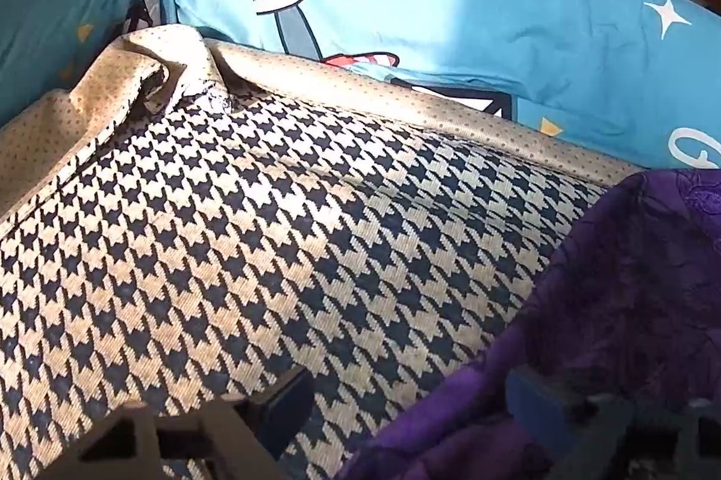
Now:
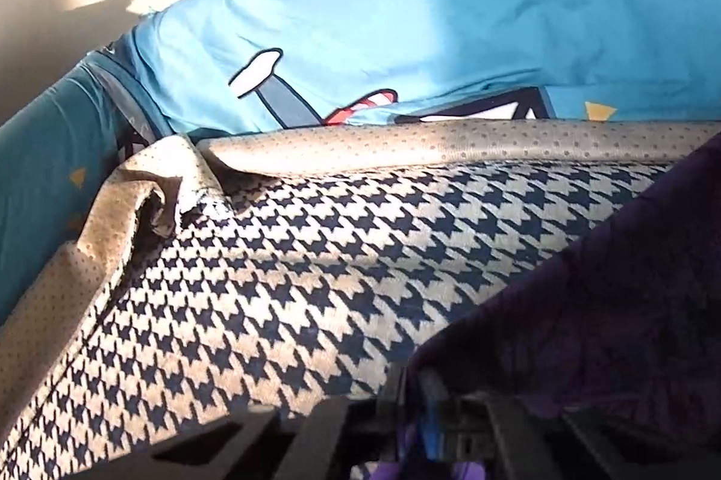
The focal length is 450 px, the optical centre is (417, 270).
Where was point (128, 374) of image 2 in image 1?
[112, 223]
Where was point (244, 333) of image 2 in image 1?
[242, 210]
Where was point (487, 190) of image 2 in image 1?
[453, 157]
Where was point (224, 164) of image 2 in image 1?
[228, 66]
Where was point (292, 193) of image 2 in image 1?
[285, 110]
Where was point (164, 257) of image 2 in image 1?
[152, 130]
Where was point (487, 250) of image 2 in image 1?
[449, 199]
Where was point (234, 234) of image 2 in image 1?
[228, 128]
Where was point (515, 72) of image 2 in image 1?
[497, 78]
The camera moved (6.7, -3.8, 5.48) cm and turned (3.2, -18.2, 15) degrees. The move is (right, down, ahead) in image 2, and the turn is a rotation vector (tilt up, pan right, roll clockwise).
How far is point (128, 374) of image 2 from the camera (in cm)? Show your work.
In image 1: (112, 223)
Lens distortion: too large to triangulate
Depth by eye: about 22.6 cm
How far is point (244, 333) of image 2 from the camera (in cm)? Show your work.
In image 1: (242, 210)
Lens distortion: too large to triangulate
Depth by eye: about 22.8 cm
